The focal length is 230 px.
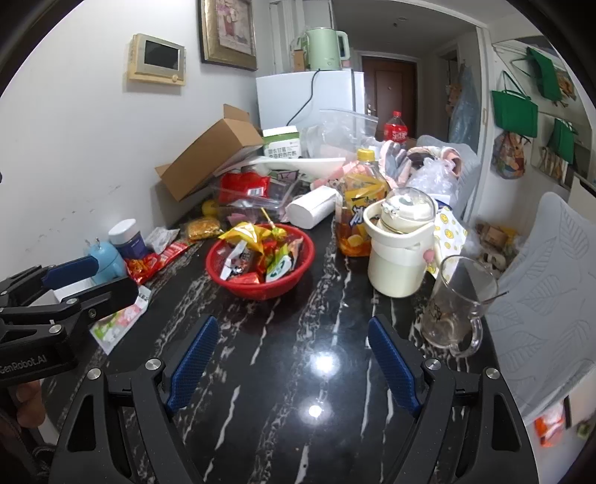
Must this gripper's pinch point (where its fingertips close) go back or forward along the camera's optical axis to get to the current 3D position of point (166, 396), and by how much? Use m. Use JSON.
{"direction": "back", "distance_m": 0.068}

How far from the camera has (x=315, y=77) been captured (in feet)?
2.653

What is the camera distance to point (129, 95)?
36.4 centimetres

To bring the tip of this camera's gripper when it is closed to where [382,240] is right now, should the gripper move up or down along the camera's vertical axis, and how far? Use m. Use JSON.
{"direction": "up", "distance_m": 0.054}

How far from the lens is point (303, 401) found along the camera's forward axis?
0.229 meters

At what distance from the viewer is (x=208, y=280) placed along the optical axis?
0.413 metres

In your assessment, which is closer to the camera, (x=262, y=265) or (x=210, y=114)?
(x=262, y=265)

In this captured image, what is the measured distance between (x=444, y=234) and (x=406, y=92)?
3.747 meters

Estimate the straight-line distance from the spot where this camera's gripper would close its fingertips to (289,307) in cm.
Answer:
22.7

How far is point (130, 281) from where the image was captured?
11.4 centimetres

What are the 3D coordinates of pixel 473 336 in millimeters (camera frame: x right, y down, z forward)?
(200, 92, 184)

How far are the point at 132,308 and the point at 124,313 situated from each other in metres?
0.019

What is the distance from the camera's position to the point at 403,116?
2.942 metres

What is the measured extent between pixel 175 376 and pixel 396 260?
11.50 inches

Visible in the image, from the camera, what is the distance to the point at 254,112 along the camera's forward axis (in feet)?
3.537

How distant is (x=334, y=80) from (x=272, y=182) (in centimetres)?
66.7

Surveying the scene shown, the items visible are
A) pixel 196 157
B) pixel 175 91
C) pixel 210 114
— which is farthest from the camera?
pixel 210 114

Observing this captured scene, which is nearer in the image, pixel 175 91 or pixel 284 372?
pixel 284 372

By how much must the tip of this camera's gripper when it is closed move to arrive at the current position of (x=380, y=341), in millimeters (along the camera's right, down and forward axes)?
(41, 6, -29)

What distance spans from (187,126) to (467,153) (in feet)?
2.905

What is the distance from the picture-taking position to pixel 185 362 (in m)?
0.077

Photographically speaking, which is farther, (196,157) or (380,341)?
(196,157)

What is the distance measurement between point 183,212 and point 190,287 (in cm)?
39.3

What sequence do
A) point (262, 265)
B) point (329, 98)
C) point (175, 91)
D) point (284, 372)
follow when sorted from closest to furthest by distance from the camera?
point (284, 372) → point (262, 265) → point (175, 91) → point (329, 98)

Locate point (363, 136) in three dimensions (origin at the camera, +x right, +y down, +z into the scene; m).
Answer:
(0.205, -0.345, 0.588)

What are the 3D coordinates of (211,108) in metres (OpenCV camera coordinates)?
(-0.320, -0.570, 0.723)

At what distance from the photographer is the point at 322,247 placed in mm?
476
